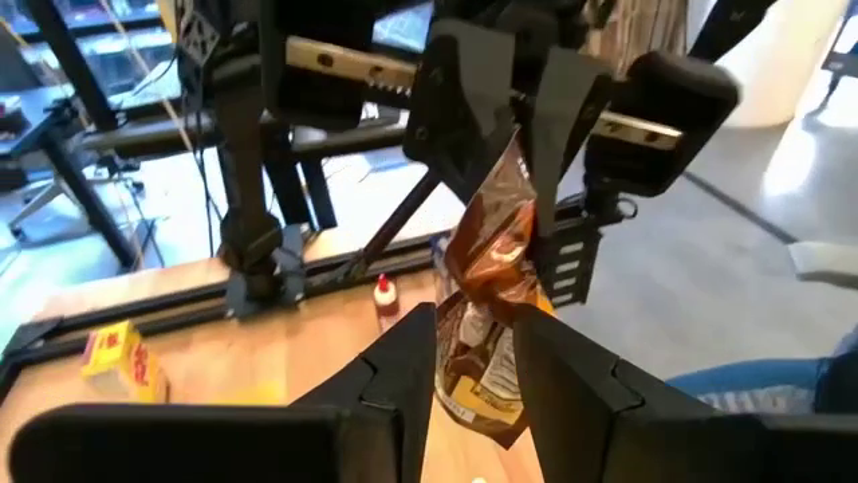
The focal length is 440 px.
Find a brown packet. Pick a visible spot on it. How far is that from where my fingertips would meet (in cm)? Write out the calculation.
Where the fingertips would meet: at (473, 322), depth ≈ 11.0 cm
Brown packet: at (489, 269), depth ≈ 12.1 cm
Ahead = object depth - fingertip depth = 12.1 - 11.0 = 1.1 cm
Right of the fingertips ≈ 0.6 cm
Down from the fingertips ≈ -1.3 cm
Total distance = √(ahead² + right² + down²) = √(1.1² + 0.6² + (-1.3)²) = 1.8 cm
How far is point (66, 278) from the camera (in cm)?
211.3
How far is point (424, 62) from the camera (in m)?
0.155
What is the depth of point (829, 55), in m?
3.085
